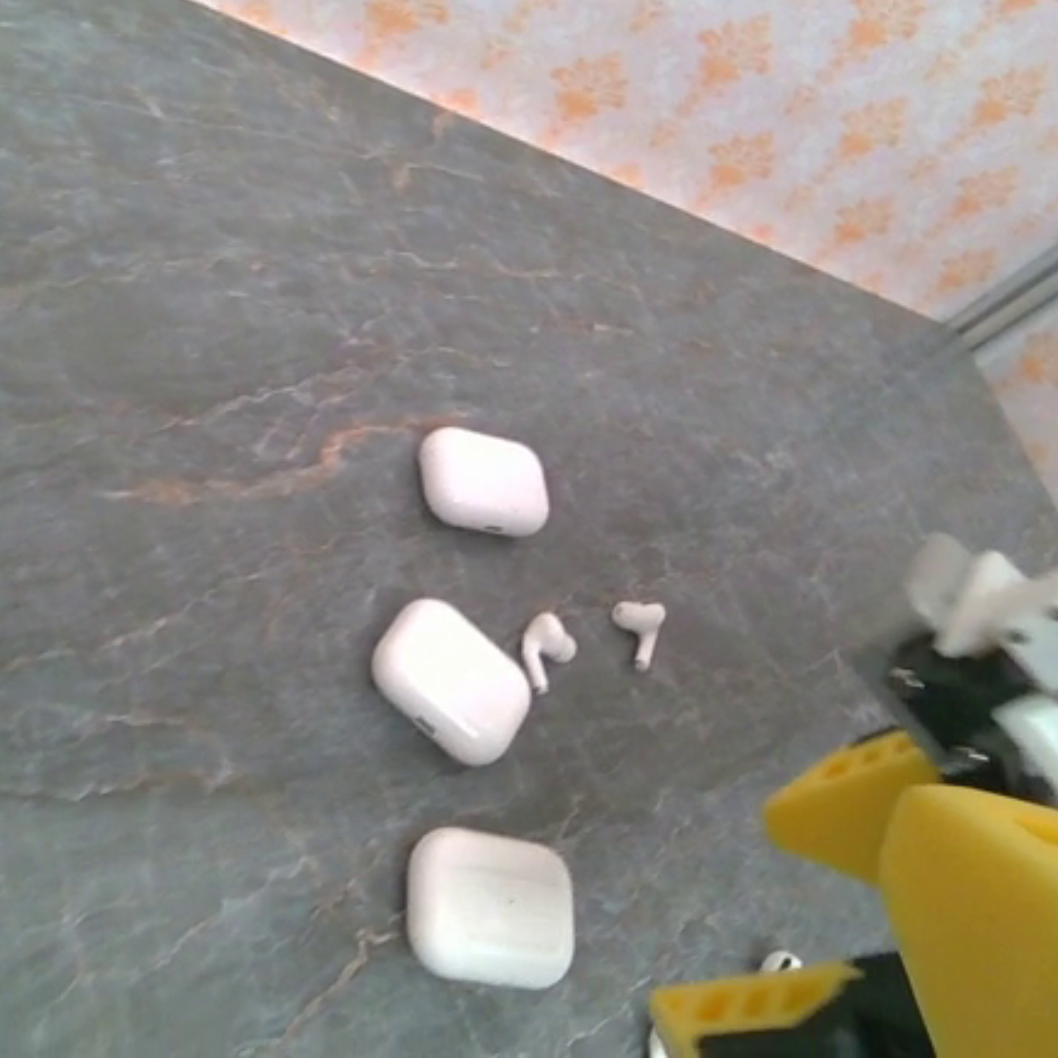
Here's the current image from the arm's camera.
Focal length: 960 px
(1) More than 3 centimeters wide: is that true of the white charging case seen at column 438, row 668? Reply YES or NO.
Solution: YES
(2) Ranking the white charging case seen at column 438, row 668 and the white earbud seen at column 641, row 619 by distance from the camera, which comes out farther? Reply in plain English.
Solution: Of the white charging case seen at column 438, row 668 and the white earbud seen at column 641, row 619, the more distant from the viewpoint is the white earbud.
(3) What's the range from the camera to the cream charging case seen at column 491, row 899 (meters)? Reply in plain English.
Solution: The cream charging case seen at column 491, row 899 sits 0.300 meters from the camera.
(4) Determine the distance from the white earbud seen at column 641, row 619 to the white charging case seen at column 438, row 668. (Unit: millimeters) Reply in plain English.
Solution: The segment joining the white earbud seen at column 641, row 619 and the white charging case seen at column 438, row 668 has a length of 124 millimeters.
